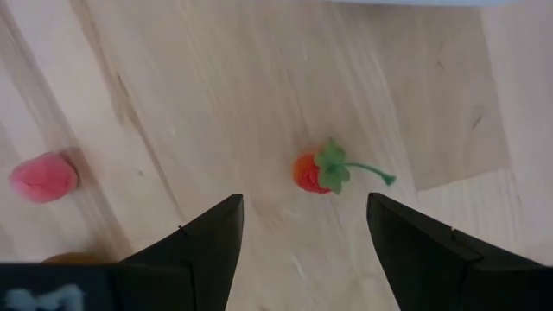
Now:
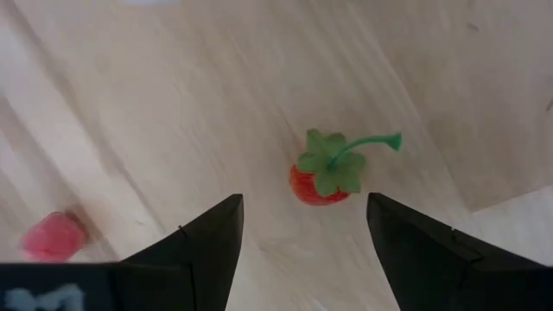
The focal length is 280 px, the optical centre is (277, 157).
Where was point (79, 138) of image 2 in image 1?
[96, 85]
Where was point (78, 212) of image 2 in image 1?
[73, 154]
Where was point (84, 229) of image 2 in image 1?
[77, 172]
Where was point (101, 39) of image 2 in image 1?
[148, 1]
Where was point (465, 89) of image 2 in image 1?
[429, 104]
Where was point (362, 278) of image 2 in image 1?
[332, 237]
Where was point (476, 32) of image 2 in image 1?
[442, 68]
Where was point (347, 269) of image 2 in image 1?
[322, 229]
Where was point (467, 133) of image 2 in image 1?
[425, 135]
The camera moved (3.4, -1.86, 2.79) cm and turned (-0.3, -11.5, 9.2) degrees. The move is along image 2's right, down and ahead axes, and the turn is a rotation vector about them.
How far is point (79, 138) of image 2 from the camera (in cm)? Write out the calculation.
Match in image 1: (96, 85)
Lens distortion: small
Corrected for the turn = (96, 85) rotated by (0.3, 11.5, -9.2) degrees = (159, 113)
Shift in x = 159 - 79 = 80 px
Pixels from centre = 159 - 277 = -118 px
Depth = (focal length × move right - pixels from centre × move ahead) / shift = (280 × 3.4 - (-118) × 2.79) / 80 = (952 - (-329.22)) / 80 = 1281.22 / 80 = 16.0 cm
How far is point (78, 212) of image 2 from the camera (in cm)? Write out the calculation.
Match in image 1: (73, 154)
Lens distortion: small
Corrected for the turn = (73, 154) rotated by (0.3, 11.5, -9.2) degrees = (151, 178)
Shift in x = 151 - 78 = 73 px
Pixels from centre = 151 - 277 = -126 px
Depth = (focal length × move right - pixels from centre × move ahead) / shift = (280 × 3.4 - (-126) × 2.79) / 73 = (952 - (-351.54)) / 73 = 1303.54 / 73 = 17.9 cm
